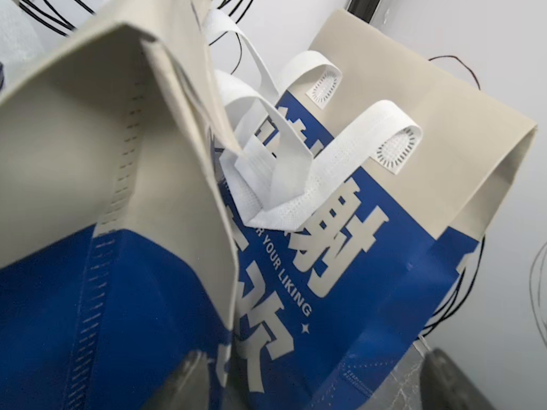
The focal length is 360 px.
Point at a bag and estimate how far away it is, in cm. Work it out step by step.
Pixel: (360, 229)
Endpoints: (237, 351), (413, 53)
Apparent size = sqrt((413 - 237)^2 + (351 - 53)^2) = 346 px
Actual size ≈ 22.9 cm
Distance = focal length * actual size / apparent size = 360 * 22.9 / 346 = 23.8 cm
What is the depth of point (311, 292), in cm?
22.9
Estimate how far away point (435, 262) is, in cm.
24.4
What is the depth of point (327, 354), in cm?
22.1
